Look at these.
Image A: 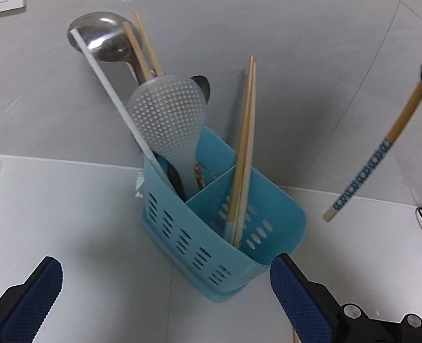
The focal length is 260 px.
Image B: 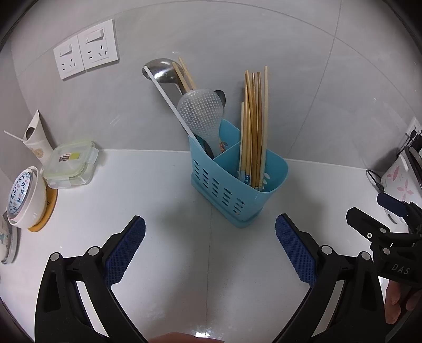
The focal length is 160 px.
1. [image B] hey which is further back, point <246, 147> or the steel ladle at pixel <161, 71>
point <246, 147>
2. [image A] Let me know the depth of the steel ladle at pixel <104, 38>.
16.8cm
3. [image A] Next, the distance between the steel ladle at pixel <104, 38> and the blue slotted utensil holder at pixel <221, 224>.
20.9cm
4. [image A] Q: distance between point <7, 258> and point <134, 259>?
16.9cm
